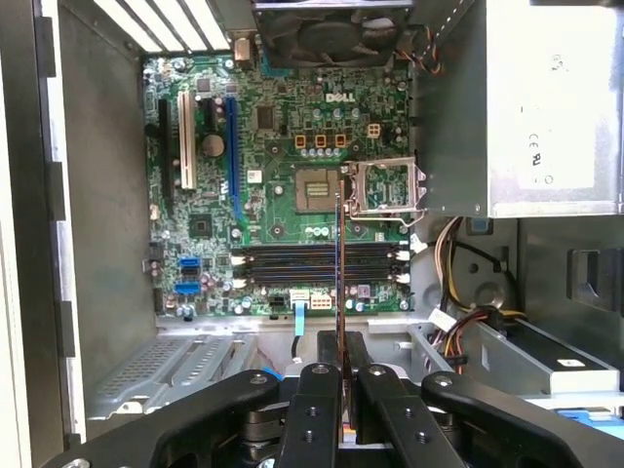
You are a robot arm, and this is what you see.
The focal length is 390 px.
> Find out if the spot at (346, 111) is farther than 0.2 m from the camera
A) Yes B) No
A) Yes
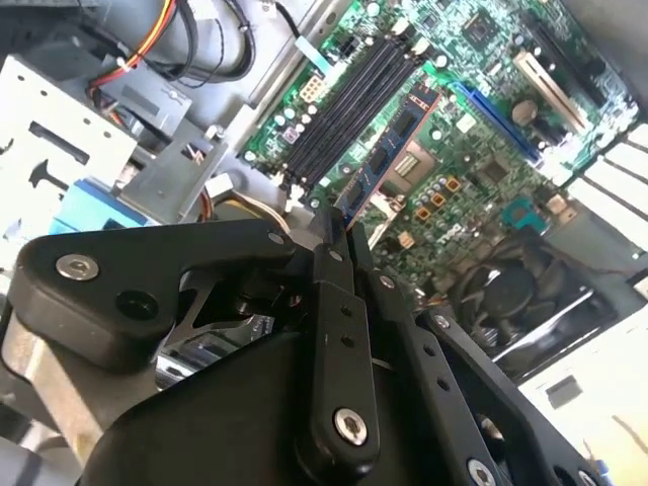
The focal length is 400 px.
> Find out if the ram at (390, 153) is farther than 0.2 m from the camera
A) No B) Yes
A) No
